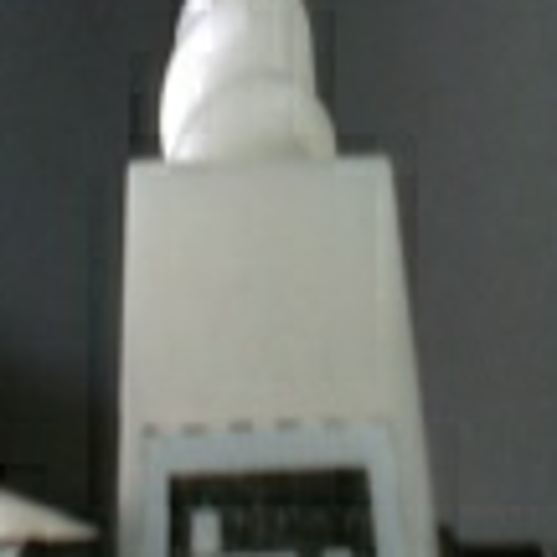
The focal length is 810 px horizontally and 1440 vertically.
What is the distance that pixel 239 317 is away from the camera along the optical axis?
80 millimetres

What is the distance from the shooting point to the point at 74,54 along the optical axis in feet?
0.556

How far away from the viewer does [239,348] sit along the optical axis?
79 millimetres

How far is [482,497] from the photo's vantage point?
203mm

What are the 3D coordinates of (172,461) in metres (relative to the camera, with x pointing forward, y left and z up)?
(0.075, 0.010, -0.009)

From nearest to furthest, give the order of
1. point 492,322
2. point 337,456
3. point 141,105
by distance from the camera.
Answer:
point 337,456
point 141,105
point 492,322

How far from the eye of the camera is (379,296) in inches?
3.21

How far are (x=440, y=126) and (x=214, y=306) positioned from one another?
0.377 ft

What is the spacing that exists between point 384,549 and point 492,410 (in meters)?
0.132

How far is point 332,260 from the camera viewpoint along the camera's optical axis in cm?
8.2

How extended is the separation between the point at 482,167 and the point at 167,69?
7.2 centimetres

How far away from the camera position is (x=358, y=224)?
84 millimetres

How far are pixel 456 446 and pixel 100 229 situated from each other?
89 millimetres

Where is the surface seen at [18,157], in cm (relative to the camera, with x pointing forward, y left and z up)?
(17.2, 5.6, 1.5)

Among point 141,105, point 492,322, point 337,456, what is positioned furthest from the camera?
point 492,322

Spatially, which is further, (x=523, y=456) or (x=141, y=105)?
(x=523, y=456)

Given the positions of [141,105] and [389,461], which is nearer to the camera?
[389,461]

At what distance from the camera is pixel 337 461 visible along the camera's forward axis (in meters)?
0.076

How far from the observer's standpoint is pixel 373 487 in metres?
0.075

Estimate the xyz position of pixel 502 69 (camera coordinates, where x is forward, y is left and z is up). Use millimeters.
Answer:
(184, -50, 26)

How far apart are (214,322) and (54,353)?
111mm

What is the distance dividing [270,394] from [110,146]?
10.6cm

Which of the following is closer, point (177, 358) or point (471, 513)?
point (177, 358)
